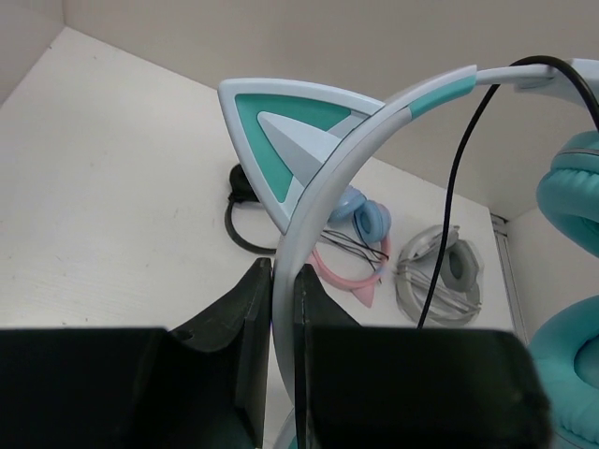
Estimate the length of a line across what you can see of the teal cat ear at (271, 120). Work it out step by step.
Real size ≈ 3.9 cm
Edges: (222, 83), (325, 162)
Apparent size = √((325 − 222)² + (162 − 83)²) = 130 px
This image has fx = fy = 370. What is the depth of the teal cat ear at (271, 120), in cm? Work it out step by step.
Distance = focal length × real size ÷ apparent size = 370 × 3.9 ÷ 130 = 11.1 cm
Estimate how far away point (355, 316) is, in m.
0.678
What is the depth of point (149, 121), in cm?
67.9
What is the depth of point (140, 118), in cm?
67.4
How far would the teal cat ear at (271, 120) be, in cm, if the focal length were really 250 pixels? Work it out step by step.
Distance = focal length × real size ÷ apparent size = 250 × 3.9 ÷ 130 = 7.5 cm
